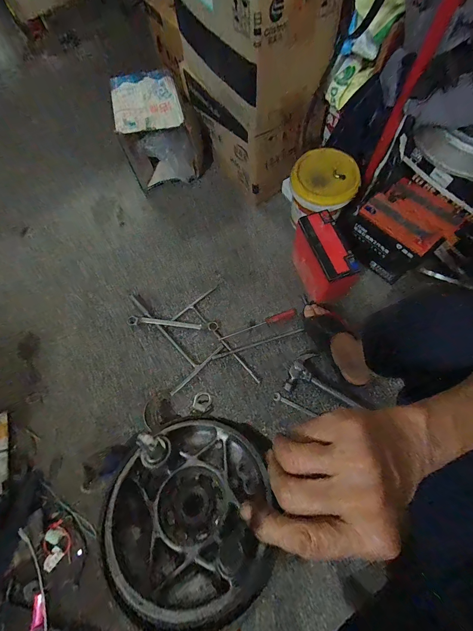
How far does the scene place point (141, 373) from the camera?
742 millimetres

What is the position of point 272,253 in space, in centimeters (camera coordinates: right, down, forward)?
(11.3, -19.3, 85.6)

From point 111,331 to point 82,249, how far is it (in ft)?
1.107

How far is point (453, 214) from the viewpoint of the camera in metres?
0.668

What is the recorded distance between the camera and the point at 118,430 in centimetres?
69.4

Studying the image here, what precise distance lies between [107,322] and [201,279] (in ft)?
0.974

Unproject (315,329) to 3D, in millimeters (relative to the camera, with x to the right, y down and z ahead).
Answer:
(212, 39, 737)

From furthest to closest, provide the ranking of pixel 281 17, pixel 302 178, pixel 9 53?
pixel 9 53 > pixel 302 178 > pixel 281 17

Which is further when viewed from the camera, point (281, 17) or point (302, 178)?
point (302, 178)

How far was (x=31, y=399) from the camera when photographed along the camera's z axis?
28.28 inches

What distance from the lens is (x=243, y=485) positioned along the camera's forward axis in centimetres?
20.8

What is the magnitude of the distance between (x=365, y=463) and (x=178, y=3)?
1.074 meters

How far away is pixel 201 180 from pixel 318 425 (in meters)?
0.981

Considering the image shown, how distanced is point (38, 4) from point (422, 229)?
6.282 feet

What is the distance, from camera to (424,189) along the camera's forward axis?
0.706 meters

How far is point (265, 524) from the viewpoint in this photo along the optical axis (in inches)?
6.63

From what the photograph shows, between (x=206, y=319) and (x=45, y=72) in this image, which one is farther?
(x=45, y=72)

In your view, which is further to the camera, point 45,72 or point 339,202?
point 45,72

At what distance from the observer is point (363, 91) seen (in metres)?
0.665

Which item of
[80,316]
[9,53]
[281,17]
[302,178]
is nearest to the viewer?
[281,17]

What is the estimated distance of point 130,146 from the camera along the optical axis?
84.7 centimetres

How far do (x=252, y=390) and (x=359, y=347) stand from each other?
278mm

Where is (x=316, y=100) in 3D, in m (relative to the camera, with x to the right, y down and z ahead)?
(0.208, -0.559, 0.719)
